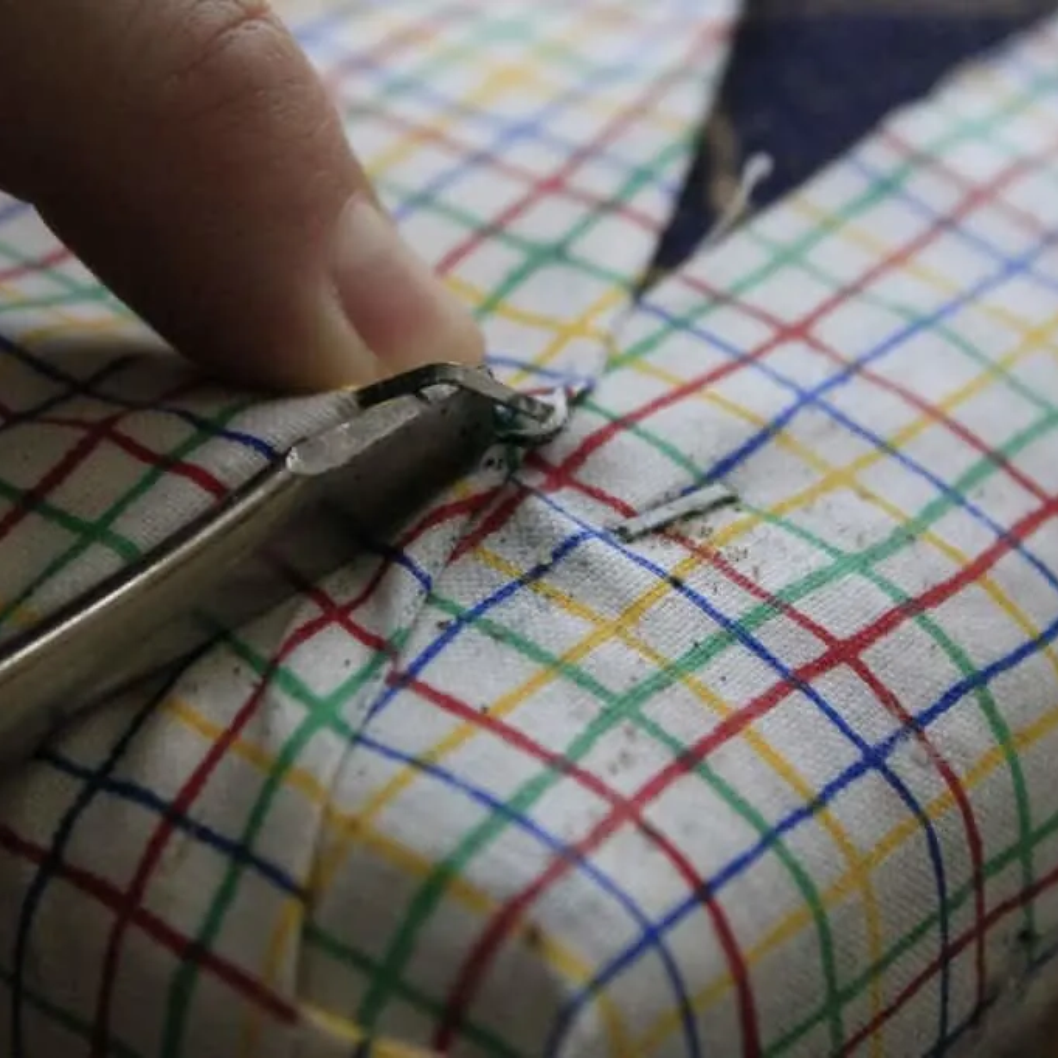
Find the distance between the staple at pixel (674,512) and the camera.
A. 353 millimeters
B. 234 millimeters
B. 234 millimeters

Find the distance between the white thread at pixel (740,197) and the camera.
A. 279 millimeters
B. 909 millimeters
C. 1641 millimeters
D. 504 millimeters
A. 279 millimeters

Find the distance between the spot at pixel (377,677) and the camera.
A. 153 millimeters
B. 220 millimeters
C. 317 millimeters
B. 220 millimeters

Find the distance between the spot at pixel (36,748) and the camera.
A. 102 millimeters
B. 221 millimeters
B. 221 millimeters

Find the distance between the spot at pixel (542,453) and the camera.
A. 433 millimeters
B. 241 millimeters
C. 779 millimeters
B. 241 millimeters

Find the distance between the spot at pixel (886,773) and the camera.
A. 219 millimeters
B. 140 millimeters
A. 219 millimeters

